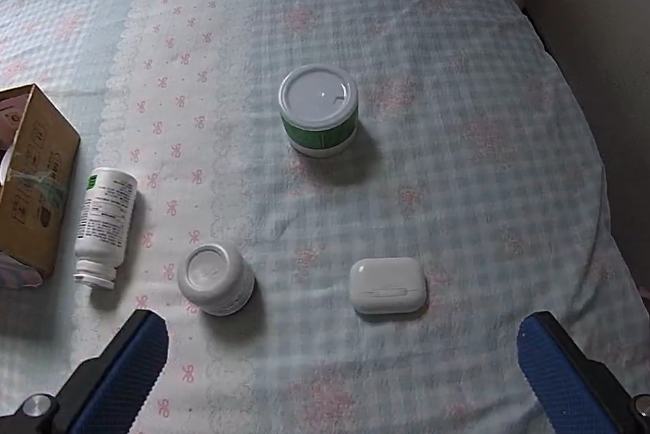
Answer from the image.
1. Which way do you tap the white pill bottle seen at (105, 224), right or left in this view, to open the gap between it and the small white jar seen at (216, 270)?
left
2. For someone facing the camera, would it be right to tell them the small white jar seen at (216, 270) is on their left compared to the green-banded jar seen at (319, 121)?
no
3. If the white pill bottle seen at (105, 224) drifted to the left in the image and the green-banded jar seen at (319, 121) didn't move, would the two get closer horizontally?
no
